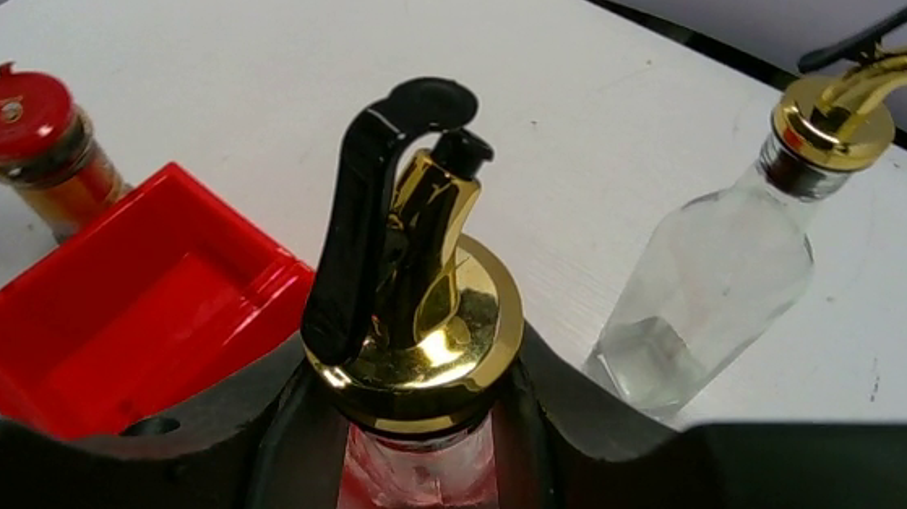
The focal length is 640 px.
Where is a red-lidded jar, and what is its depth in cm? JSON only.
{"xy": [21, 124], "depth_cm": 36.4}
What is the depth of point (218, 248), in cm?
44.2
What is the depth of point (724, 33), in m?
0.613
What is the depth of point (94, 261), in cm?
40.2
